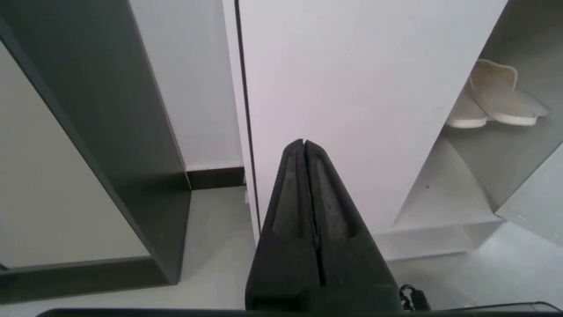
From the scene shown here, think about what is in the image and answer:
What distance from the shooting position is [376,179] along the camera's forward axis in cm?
40.6

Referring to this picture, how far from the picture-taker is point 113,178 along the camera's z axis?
1.195ft

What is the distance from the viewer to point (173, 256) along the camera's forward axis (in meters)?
0.576

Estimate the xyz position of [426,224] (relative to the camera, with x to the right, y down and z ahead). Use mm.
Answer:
(271, 116, 533)

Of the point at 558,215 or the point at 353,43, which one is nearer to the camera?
the point at 353,43

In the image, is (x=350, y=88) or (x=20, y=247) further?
(x=20, y=247)

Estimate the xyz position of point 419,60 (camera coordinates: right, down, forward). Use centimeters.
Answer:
(13.5, -10.1, 27.9)

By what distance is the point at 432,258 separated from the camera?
25.16 inches

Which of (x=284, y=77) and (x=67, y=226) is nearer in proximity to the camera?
(x=284, y=77)

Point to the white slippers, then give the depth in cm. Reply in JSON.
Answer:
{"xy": [497, 88], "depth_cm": 45.3}

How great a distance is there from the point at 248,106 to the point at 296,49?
72mm

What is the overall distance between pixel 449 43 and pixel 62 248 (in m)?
0.589

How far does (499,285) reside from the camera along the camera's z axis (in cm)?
59.7

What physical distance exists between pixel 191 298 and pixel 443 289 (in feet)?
1.707

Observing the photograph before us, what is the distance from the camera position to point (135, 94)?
452mm

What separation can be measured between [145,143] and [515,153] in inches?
25.05

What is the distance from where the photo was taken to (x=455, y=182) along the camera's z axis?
1.952 feet

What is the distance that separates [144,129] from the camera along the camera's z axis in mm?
479
